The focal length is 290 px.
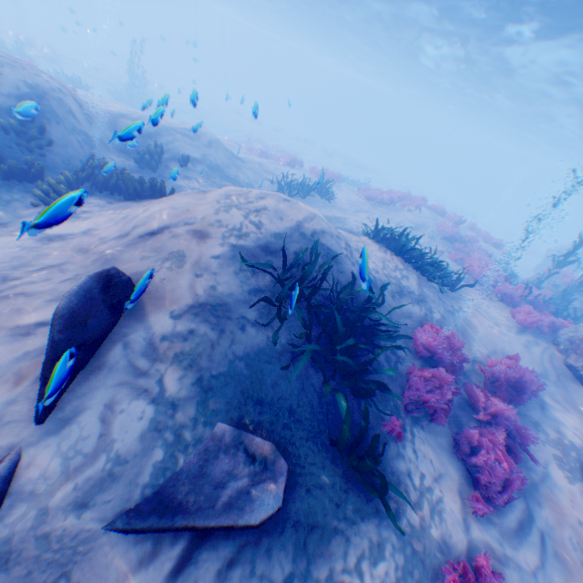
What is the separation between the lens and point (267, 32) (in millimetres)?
58031

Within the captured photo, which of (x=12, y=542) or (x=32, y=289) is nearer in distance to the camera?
(x=12, y=542)

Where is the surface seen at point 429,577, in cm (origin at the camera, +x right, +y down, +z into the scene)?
(167, 345, 352)

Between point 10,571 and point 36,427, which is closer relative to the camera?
point 10,571

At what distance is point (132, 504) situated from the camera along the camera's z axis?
290 cm

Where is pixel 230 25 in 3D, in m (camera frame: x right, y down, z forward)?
(-14.99, -65.93, 72.12)

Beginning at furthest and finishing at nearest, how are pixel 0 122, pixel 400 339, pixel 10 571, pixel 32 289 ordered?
pixel 0 122
pixel 400 339
pixel 32 289
pixel 10 571

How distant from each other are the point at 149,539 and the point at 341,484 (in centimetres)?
225

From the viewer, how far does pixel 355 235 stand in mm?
9320

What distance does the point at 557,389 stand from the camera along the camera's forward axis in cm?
774

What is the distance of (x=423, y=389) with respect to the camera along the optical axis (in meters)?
5.14

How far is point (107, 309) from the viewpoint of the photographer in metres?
3.61

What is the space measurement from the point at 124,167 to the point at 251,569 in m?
11.1

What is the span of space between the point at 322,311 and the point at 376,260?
3555 mm

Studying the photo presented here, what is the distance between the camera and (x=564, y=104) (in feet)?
81.5

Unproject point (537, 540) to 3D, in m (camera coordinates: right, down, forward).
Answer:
(3.81, 3.85, 4.51)

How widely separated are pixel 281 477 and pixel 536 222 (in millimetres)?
15294

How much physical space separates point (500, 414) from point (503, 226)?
61.6 m

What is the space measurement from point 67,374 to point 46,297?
258 centimetres

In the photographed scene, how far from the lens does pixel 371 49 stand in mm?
35594

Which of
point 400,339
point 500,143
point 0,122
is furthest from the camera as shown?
point 500,143

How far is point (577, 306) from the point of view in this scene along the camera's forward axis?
1463cm
